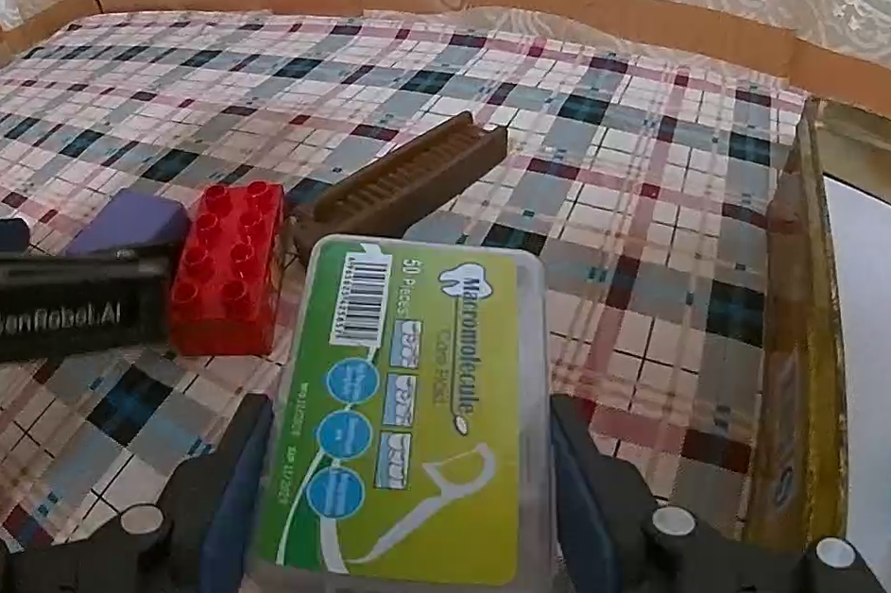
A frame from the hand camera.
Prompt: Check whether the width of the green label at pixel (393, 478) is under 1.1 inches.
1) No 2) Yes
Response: 1

